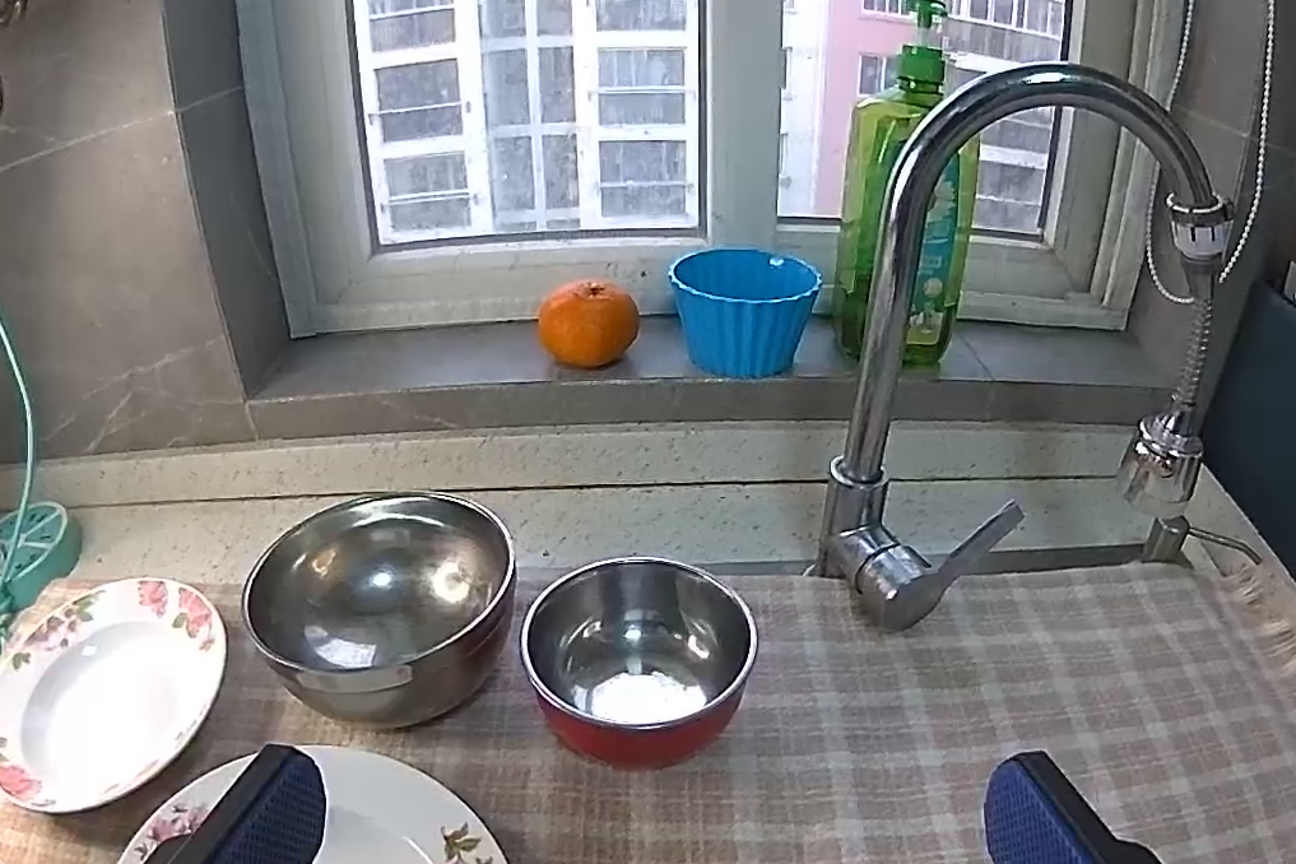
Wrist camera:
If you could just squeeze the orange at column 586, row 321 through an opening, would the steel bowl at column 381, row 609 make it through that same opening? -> No.
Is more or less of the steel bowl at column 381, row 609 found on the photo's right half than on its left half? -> Less.
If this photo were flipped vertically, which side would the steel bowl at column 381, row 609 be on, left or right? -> Left.
